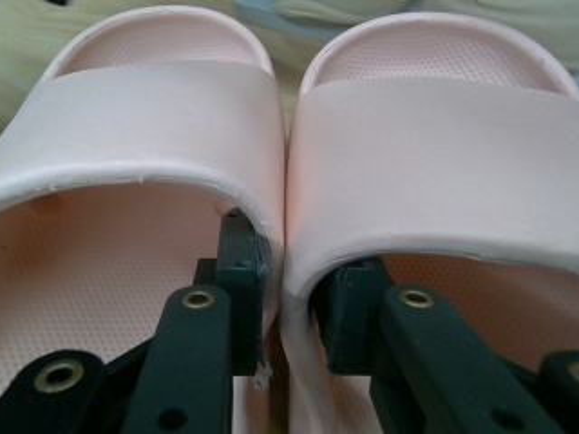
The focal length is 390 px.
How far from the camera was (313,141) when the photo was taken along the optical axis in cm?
10.5

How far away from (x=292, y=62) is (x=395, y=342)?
199mm

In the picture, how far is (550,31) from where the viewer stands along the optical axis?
0.151 m

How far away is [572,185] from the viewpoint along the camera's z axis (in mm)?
82

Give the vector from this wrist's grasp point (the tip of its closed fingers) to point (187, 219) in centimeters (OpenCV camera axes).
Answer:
(-4.1, -0.5, 4.9)

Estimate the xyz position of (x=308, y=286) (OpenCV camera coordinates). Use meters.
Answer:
(0.004, 0.015, 0.084)

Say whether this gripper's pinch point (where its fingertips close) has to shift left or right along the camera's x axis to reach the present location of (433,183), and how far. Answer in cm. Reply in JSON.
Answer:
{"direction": "right", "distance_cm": 3.0}

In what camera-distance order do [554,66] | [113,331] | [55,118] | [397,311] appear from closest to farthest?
[397,311] < [55,118] < [113,331] < [554,66]

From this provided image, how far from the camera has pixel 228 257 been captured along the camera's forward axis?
3.11 inches

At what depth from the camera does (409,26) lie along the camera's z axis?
0.140 m

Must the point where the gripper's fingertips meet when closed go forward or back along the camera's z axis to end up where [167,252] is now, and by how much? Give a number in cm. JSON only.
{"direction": "forward", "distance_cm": 4.2}

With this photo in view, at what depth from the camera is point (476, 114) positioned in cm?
9.8

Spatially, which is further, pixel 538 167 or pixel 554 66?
pixel 554 66

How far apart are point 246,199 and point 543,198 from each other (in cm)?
5.7

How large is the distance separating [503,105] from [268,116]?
63 millimetres

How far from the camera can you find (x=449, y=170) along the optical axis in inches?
3.29

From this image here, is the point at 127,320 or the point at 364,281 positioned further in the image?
the point at 127,320

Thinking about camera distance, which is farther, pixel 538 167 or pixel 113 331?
pixel 113 331

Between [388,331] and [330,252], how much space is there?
1.8 cm

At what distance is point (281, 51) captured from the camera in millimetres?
237

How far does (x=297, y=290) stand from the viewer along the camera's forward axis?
0.085 metres

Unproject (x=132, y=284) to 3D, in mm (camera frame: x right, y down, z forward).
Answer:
(-59, 25, 143)

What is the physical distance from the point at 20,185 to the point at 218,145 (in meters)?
0.042

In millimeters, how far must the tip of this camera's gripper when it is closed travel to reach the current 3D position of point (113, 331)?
67

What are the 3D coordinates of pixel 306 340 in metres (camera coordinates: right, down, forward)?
(0.004, 0.029, 0.093)

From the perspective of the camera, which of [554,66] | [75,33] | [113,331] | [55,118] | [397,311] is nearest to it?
[397,311]

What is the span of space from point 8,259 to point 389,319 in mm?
113
